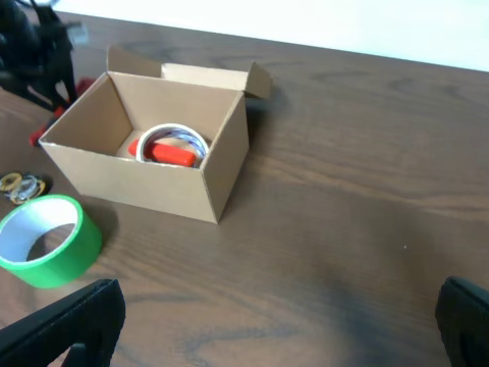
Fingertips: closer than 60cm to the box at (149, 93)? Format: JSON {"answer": true}
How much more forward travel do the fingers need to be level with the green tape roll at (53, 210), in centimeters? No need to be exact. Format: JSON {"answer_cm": 25}
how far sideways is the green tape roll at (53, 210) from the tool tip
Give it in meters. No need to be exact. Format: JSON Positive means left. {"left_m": 0.26}
